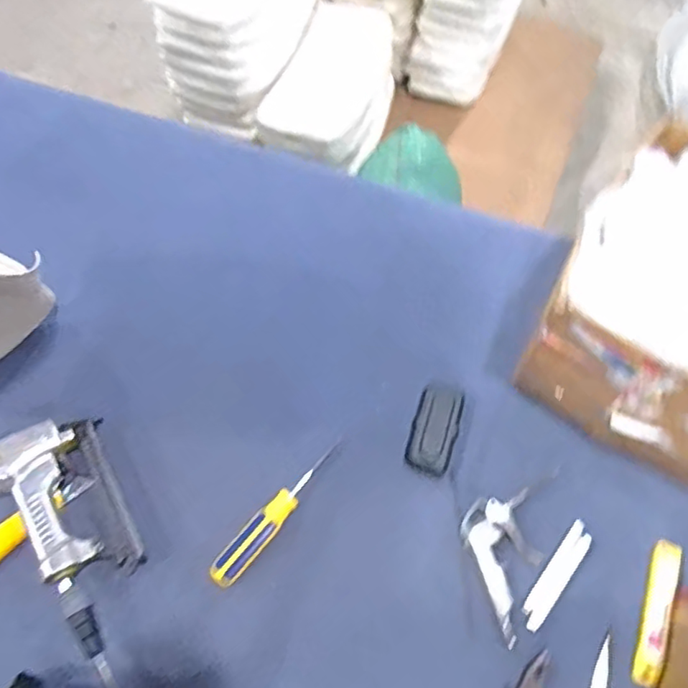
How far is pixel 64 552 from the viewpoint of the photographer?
0.606 meters

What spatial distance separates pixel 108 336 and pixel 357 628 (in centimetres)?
46.3

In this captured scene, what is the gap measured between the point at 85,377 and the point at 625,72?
2.255 meters

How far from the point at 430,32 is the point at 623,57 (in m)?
1.016

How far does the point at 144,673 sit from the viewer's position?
57.7 cm

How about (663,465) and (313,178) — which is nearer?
(663,465)

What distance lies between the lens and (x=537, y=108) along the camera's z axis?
1965 millimetres

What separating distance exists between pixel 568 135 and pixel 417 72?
1.989 feet

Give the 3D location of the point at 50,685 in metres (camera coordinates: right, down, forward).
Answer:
(-0.285, 0.331, 0.561)

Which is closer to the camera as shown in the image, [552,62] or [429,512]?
[429,512]

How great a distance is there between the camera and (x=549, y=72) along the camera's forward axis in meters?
1.907

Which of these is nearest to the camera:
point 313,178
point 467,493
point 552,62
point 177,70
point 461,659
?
point 461,659

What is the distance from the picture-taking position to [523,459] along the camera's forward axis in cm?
67.5

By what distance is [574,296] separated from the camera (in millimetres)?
540

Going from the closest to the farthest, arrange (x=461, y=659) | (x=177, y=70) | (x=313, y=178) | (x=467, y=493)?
(x=461, y=659), (x=467, y=493), (x=313, y=178), (x=177, y=70)

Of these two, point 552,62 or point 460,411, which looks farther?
point 552,62

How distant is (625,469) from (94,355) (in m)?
0.653

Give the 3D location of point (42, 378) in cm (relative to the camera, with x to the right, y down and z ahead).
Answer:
(-37.3, 4.3, 71.5)

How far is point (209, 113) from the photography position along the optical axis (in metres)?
1.427

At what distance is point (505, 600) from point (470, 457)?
0.155 m

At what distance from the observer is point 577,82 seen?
1900mm

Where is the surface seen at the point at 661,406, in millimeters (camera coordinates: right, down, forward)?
(313, 62, 569)

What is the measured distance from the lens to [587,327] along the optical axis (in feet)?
1.788
